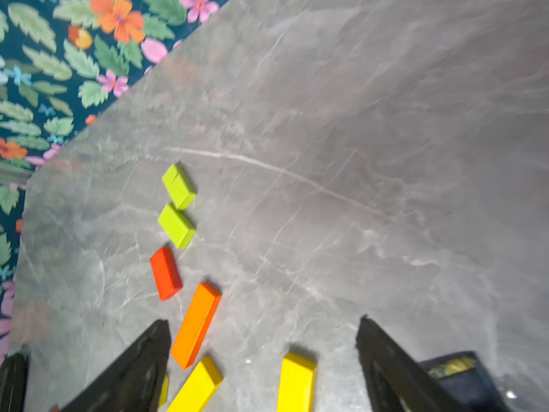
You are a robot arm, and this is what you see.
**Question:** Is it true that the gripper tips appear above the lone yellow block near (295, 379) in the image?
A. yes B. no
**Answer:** A

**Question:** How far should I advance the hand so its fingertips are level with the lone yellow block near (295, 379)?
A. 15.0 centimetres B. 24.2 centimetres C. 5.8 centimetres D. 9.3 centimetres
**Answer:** C

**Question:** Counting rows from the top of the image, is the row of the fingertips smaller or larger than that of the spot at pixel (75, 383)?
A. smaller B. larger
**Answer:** A

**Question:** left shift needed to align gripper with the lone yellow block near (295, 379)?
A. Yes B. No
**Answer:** B

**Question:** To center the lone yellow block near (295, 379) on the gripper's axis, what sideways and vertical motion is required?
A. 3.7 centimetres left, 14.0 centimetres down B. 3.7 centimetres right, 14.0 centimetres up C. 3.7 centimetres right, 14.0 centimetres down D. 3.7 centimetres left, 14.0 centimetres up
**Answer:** C

